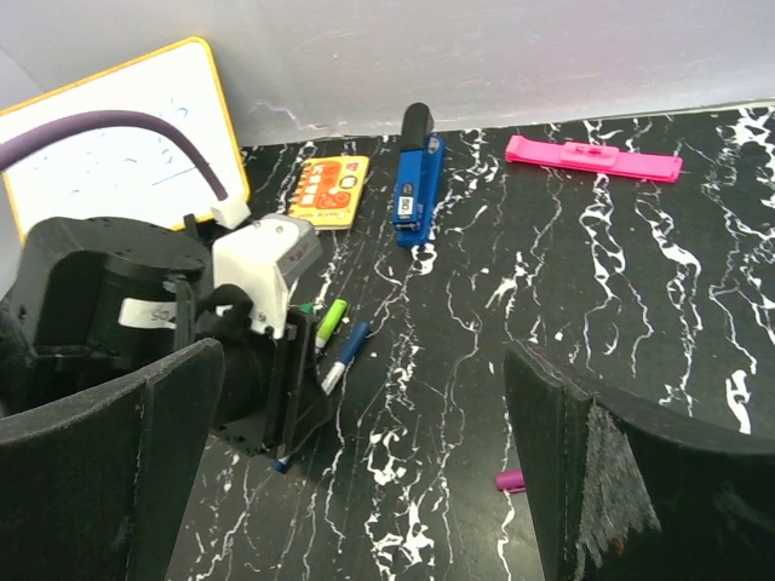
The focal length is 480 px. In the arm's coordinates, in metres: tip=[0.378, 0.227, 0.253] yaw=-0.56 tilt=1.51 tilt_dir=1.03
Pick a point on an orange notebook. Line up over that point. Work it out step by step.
Orange notebook: at (329, 188)
Where the gripper would land: (476, 504)
Offset right in the image ≈ -0.118 m
Offset up in the image ≈ 0.340 m
Image right, in the arm's axes = (cos(yaw), sin(yaw)) = (cos(-0.56), sin(-0.56)) = (0.847, -0.531)
Image up, in the arm's axes = (-sin(yaw), cos(yaw)) = (0.531, 0.847)
Move = offset right · image right + offset up · image up = -0.118 · (0.847, -0.531) + 0.340 · (0.531, 0.847) = (0.081, 0.351) m
Target = tip + move = (0.378, 0.227) + (0.081, 0.351) = (0.459, 0.578) m
Distance to move = √(0.081² + 0.351²) = 0.360 m
Lined up before moving (within 0.02 m)? 0.360 ≥ 0.02, so no
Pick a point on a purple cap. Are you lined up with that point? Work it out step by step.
Purple cap: at (510, 481)
Where the gripper would land: (476, 504)
Offset right in the image ≈ 0.027 m
Offset up in the image ≈ 0.012 m
Image right, in the arm's axes = (cos(yaw), sin(yaw)) = (cos(-0.56), sin(-0.56)) = (0.847, -0.531)
Image up, in the arm's axes = (-sin(yaw), cos(yaw)) = (0.531, 0.847)
Move = offset right · image right + offset up · image up = 0.027 · (0.847, -0.531) + 0.012 · (0.531, 0.847) = (0.029, -0.004) m
Target = tip + move = (0.378, 0.227) + (0.029, -0.004) = (0.407, 0.223) m
Distance to move = √(0.029² + (-0.004)²) = 0.029 m
Lined up (within 0.02 m)? 0.029 ≥ 0.02, so no
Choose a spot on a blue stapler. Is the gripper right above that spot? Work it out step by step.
Blue stapler: at (420, 162)
Where the gripper would land: (476, 504)
Offset right in the image ≈ -0.007 m
Offset up in the image ≈ 0.305 m
Image right, in the arm's axes = (cos(yaw), sin(yaw)) = (cos(-0.56), sin(-0.56)) = (0.847, -0.531)
Image up, in the arm's axes = (-sin(yaw), cos(yaw)) = (0.531, 0.847)
Move = offset right · image right + offset up · image up = -0.007 · (0.847, -0.531) + 0.305 · (0.531, 0.847) = (0.156, 0.262) m
Target = tip + move = (0.378, 0.227) + (0.156, 0.262) = (0.534, 0.489) m
Distance to move = √(0.156² + 0.262²) = 0.305 m
Lined up (within 0.02 m)? 0.305 ≥ 0.02, so no
